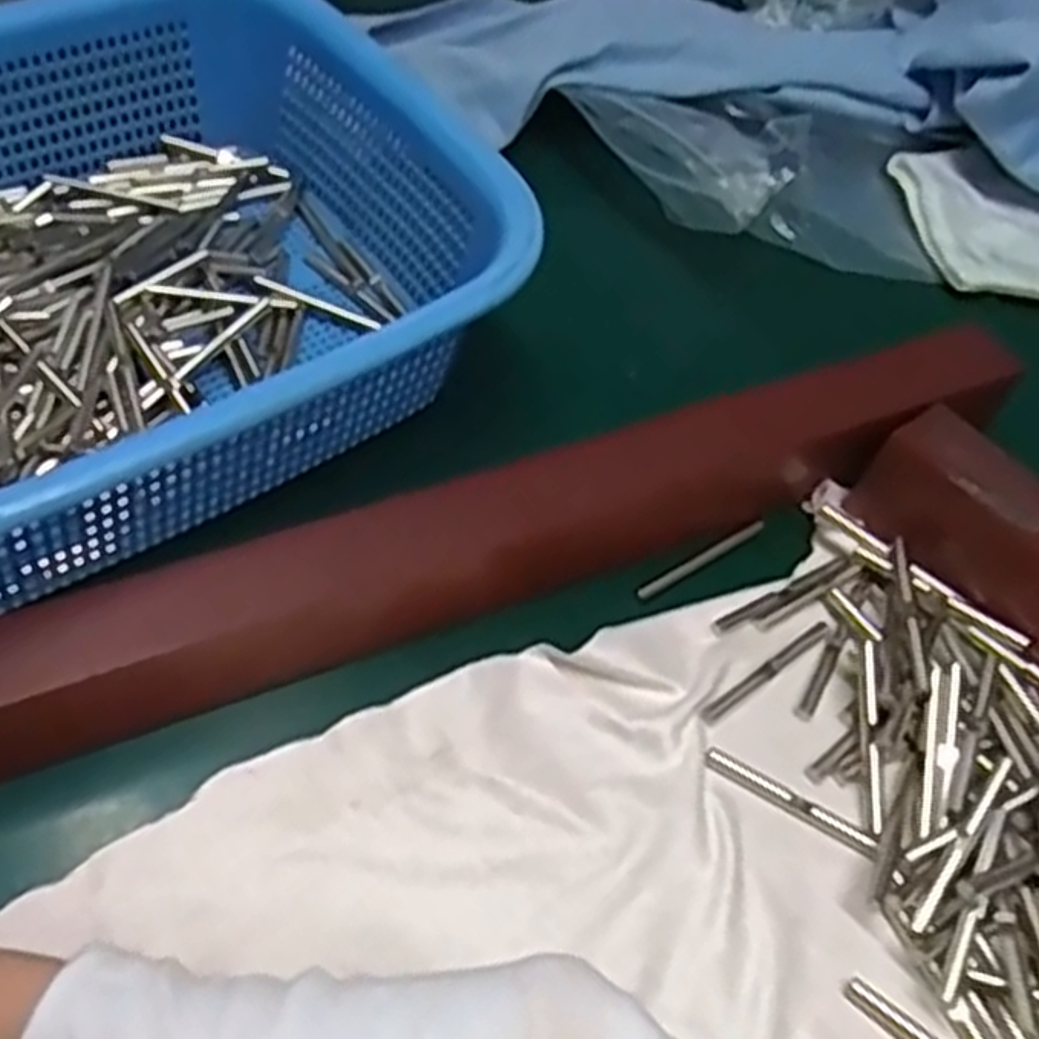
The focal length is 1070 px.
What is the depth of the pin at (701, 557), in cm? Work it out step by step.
Endpoints: (637, 598), (764, 522)
Physical size ~ 4.7 cm
Size in pixels = sqrt((764 - 637)**2 + (598 - 522)**2) = 148 px
Distance = focal length * physical size / size in pixels = 1070 * 4.7 / 148 = 34.0 cm
